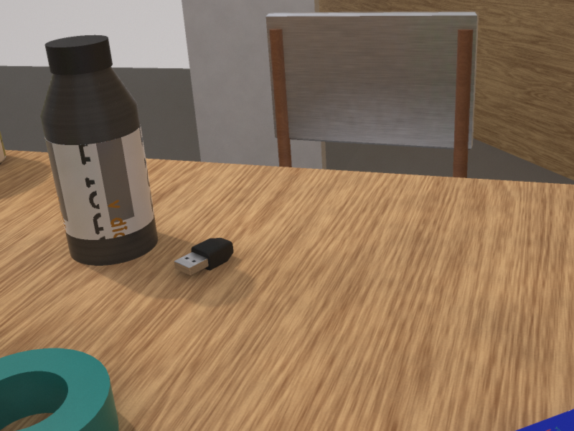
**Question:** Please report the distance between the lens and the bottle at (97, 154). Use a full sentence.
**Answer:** The camera sees the bottle at (97, 154) at a depth of 34.4 cm.

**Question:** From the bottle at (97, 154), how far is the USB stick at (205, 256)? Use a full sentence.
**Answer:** The segment joining the bottle at (97, 154) and the USB stick at (205, 256) has a length of 7.2 cm.

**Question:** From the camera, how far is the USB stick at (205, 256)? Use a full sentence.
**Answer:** The estimated depth of the USB stick at (205, 256) from the camera is 35.3 cm.

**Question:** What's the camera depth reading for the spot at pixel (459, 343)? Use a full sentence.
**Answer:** The distance from the camera to the spot at pixel (459, 343) is 28.6 cm.

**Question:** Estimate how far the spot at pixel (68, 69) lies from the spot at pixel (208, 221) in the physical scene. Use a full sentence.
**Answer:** The straight-line distance between the spot at pixel (208, 221) and the spot at pixel (68, 69) is 11.9 cm.

